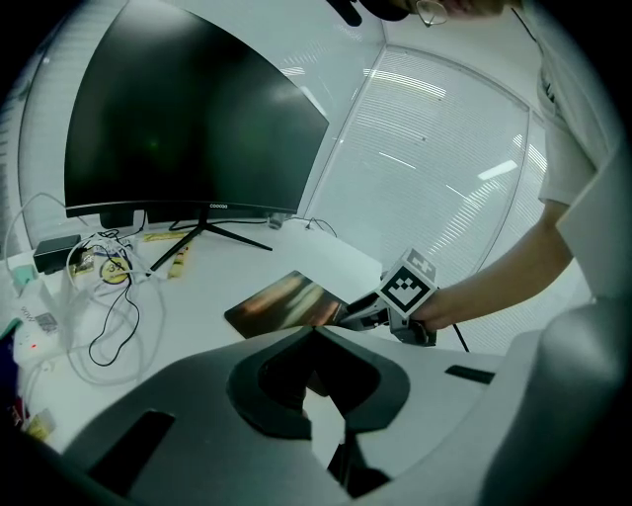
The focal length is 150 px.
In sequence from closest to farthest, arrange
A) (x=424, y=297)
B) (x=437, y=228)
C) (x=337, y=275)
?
(x=424, y=297)
(x=337, y=275)
(x=437, y=228)

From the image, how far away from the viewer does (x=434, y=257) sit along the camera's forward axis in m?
0.743

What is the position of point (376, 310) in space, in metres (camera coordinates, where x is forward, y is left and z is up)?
(0.234, -0.108, -0.098)

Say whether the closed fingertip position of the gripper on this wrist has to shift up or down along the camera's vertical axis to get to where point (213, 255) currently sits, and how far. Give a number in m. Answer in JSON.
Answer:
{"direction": "up", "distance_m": 0.049}

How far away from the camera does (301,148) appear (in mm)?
406

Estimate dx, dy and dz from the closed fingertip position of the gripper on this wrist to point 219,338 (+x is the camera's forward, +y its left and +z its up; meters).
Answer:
(0.067, 0.143, -0.069)

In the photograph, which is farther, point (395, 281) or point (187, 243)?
point (187, 243)

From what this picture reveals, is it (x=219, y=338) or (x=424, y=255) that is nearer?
(x=219, y=338)

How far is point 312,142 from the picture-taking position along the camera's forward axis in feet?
1.393

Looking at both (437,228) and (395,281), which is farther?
(437,228)

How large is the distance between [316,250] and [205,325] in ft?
1.575

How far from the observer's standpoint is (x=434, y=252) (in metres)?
0.735

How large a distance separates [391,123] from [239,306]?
1180 millimetres

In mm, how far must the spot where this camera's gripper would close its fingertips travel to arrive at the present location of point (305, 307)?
206

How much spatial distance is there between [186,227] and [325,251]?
51.7 cm

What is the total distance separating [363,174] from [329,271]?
70.0cm

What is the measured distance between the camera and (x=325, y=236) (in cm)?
85.3

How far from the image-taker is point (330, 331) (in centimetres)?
9.5

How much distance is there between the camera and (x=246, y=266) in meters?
0.345

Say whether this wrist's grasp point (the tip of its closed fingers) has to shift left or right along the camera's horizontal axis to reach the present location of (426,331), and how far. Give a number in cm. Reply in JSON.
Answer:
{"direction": "right", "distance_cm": 18.8}

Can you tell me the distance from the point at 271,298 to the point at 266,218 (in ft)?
1.601

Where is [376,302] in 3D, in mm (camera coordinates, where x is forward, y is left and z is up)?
(246, -112, -88)

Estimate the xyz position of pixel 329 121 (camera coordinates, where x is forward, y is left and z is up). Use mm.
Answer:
(680, -90, 754)

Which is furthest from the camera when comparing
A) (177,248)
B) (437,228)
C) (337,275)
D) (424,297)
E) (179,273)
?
(437,228)

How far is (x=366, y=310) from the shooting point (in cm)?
24.9

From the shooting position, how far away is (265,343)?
0.076 m

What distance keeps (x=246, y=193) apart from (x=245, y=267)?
0.188 meters
